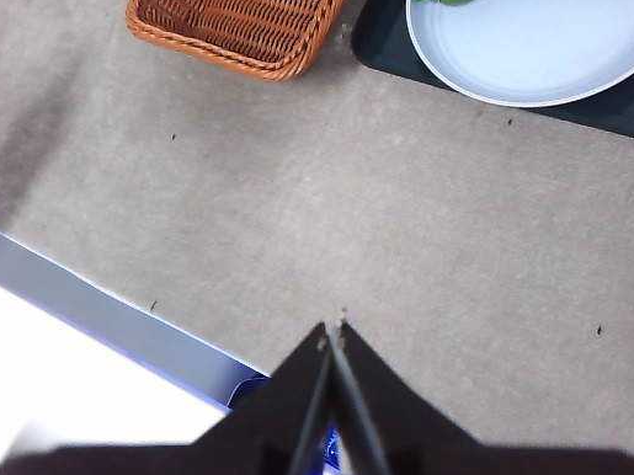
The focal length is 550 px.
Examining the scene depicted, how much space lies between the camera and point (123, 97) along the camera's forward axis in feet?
1.798

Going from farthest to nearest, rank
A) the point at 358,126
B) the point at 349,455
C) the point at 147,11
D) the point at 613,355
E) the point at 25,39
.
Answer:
the point at 25,39
the point at 147,11
the point at 358,126
the point at 613,355
the point at 349,455

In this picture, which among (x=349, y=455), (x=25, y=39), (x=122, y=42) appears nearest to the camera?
(x=349, y=455)

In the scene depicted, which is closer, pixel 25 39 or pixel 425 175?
pixel 425 175

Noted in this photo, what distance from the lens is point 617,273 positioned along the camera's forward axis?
368 mm

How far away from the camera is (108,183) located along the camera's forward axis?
1.728 ft

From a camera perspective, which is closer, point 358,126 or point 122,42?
point 358,126

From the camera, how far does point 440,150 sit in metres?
0.431

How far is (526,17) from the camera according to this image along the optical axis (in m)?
0.428

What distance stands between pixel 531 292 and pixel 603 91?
15.6 cm

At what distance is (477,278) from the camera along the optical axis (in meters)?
0.397

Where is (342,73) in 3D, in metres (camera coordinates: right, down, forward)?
(0.022, -0.142, 0.476)

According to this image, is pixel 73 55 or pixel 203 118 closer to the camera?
pixel 203 118

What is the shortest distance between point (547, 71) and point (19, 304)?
0.509 m

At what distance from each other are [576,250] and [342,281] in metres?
0.169

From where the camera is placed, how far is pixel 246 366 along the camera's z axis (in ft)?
1.495

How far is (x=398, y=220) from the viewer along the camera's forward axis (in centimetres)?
42.8

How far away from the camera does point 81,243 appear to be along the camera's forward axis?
20.39 inches

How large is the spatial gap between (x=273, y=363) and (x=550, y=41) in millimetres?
325

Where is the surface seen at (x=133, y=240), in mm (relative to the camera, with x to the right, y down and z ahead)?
(-163, 3, 501)

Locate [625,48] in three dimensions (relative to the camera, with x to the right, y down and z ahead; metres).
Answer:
(0.222, -0.136, 0.393)

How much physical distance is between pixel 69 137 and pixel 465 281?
40.8 centimetres

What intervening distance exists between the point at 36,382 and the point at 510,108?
485 mm
